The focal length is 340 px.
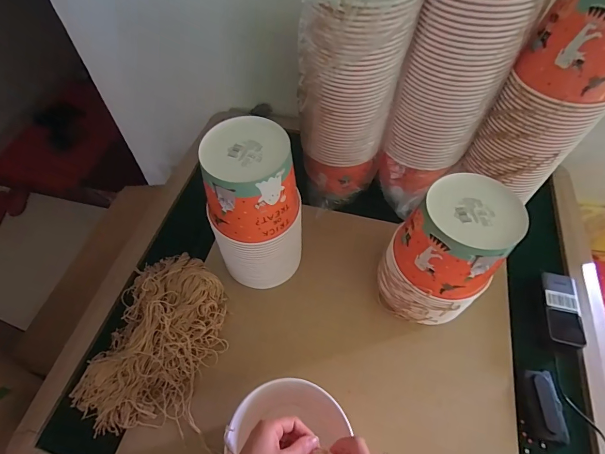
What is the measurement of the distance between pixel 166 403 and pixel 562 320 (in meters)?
0.689

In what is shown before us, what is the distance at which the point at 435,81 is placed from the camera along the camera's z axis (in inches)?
22.30

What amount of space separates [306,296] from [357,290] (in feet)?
0.330

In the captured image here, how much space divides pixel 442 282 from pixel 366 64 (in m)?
0.341

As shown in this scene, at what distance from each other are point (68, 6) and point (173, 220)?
687 millimetres

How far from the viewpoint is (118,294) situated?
657 millimetres

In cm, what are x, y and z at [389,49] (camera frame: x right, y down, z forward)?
(12.3, -25.6, 50.7)

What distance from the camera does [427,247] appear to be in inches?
20.03

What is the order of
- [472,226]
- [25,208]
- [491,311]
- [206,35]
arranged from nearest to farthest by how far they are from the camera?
1. [472,226]
2. [491,311]
3. [206,35]
4. [25,208]

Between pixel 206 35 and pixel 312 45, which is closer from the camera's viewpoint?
pixel 312 45

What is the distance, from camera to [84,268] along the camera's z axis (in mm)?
1011

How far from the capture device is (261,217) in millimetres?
499

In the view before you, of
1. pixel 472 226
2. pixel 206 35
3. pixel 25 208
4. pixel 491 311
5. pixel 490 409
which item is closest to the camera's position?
pixel 472 226

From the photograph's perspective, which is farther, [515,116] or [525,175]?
[525,175]

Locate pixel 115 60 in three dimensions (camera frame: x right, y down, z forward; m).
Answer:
(-0.607, -0.539, 1.052)

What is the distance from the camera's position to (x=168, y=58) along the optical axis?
1146 mm

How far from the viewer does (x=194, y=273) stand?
62.6cm

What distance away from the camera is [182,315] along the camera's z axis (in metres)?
0.599

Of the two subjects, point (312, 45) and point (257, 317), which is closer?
point (312, 45)

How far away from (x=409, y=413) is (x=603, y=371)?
0.331 metres

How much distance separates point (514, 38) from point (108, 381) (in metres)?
0.809

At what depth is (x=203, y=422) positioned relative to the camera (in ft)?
1.809

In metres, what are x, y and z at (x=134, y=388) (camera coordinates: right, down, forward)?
(-0.282, 0.269, 0.545)
